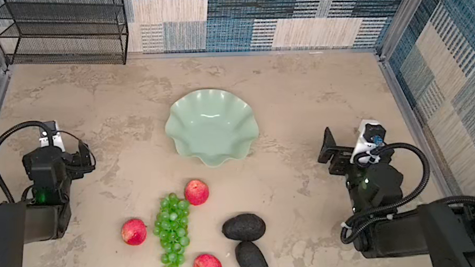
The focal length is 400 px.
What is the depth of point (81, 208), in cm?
94.7
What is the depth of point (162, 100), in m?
1.130
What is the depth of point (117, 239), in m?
0.864
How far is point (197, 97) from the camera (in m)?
1.062
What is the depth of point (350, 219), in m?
0.725
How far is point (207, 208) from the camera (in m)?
0.925
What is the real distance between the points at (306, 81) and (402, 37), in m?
0.318
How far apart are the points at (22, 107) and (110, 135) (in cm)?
28.3
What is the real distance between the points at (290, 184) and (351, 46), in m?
0.552
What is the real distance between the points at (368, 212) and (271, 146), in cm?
34.3
